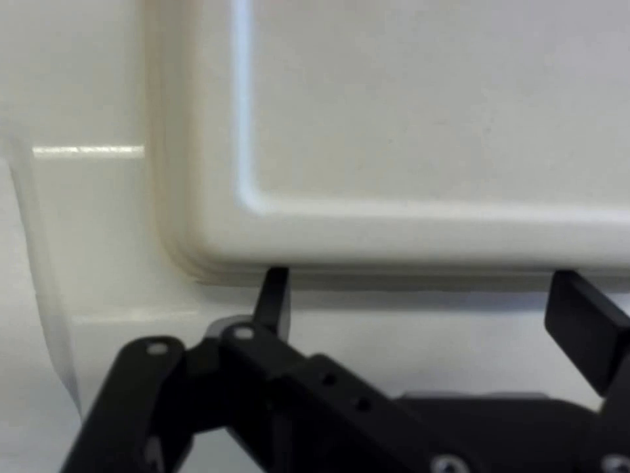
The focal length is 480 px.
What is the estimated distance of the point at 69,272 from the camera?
0.23 metres

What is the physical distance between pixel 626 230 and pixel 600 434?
10.8 cm

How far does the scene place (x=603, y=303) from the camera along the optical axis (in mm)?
131

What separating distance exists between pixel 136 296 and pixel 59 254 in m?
0.04

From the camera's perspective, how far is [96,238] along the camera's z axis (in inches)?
8.73

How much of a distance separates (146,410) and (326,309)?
0.484 feet

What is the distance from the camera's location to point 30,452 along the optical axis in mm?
248

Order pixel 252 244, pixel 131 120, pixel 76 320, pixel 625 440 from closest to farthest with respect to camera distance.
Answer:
pixel 625 440 → pixel 252 244 → pixel 131 120 → pixel 76 320

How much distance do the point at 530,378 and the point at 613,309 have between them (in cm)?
13.3

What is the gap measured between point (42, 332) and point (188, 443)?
15.1 cm

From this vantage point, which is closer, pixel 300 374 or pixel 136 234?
pixel 300 374

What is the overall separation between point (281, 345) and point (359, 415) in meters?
0.03

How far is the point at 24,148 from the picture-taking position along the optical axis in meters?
0.21

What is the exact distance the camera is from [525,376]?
0.24 metres

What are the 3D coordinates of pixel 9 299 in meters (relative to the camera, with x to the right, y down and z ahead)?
(-0.140, 0.029, 0.225)

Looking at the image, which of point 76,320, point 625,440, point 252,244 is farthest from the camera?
point 76,320

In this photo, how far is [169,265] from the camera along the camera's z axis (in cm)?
22.5

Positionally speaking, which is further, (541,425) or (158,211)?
(158,211)

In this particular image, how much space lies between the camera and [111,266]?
225 mm

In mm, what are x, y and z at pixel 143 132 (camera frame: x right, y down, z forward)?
(-74, -45, 211)

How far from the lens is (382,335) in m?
0.24

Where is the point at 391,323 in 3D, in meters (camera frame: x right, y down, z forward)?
(0.038, 0.043, 0.235)

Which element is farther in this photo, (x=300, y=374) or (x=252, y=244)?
(x=252, y=244)
